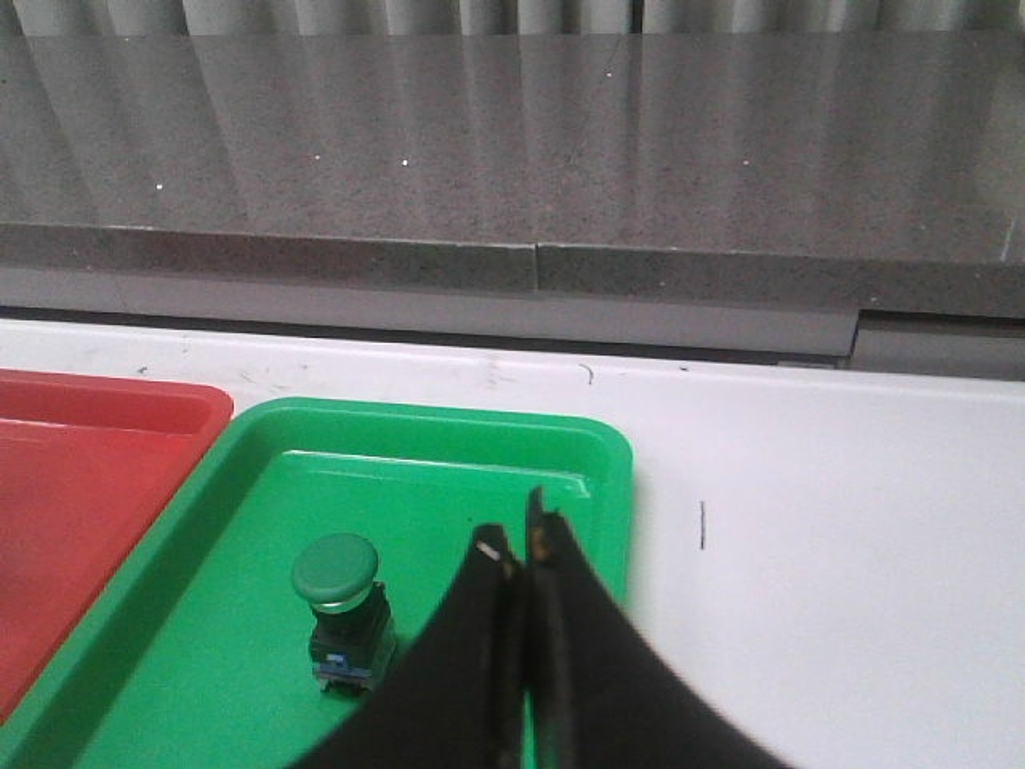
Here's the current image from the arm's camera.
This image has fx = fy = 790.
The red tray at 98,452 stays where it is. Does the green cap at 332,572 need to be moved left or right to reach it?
Left
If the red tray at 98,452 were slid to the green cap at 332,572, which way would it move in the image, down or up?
Down
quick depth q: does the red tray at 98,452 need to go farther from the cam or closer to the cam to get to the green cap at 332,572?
Closer
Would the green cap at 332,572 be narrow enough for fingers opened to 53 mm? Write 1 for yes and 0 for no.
1
